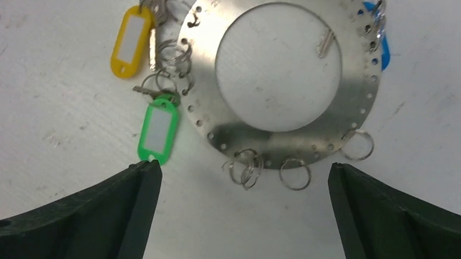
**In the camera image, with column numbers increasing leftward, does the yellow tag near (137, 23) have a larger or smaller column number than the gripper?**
larger

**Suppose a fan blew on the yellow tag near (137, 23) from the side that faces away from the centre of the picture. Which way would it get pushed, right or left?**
right

